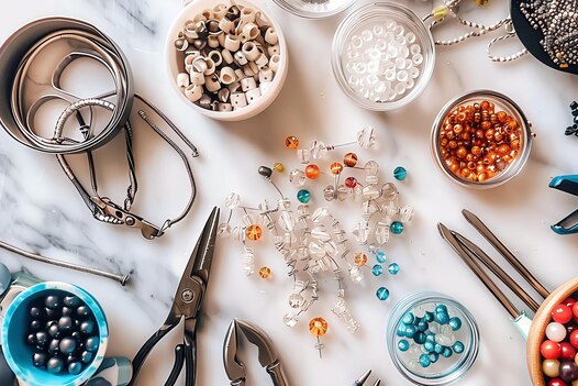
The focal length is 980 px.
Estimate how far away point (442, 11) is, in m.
0.49
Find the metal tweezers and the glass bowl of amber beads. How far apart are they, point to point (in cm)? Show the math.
Metal tweezers: pixel (501, 274), depth ≈ 49.7 cm
Glass bowl of amber beads: pixel (481, 139), depth ≈ 49.5 cm
Gap in the image plane ≈ 7.0 cm
Depth gap = 49.7 − 49.5 = 0.2 cm
Total distance = √(gap in the image plane² + depth gap²) = √(7.0² + 0.2²) = 7.0 cm
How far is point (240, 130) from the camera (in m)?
0.50
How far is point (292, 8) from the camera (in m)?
0.49
